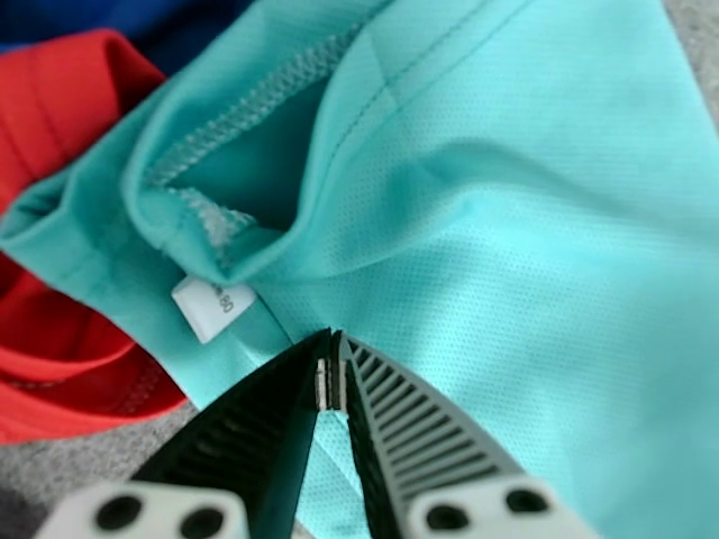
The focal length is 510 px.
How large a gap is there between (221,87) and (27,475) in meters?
0.111

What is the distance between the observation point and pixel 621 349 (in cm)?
14.2

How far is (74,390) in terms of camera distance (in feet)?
0.351

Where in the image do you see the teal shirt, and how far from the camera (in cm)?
(506, 225), 12.7 cm

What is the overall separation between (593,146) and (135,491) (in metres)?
0.125

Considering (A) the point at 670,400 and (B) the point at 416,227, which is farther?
(A) the point at 670,400

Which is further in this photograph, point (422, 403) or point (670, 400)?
point (670, 400)

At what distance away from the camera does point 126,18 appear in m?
0.106

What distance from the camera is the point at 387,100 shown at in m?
0.114

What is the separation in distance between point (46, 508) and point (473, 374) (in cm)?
11.7

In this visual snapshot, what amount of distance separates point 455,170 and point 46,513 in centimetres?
13.7

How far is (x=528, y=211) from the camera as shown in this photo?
12.5 cm

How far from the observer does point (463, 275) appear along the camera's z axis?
12.8cm

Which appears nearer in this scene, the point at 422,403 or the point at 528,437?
the point at 422,403

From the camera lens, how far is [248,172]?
11.1cm

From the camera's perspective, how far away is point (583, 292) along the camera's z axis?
13.7 cm

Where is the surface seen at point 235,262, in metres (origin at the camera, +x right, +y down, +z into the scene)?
(-0.026, -0.002, 0.104)

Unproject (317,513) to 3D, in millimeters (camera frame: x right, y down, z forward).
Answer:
(-11, 64, 134)
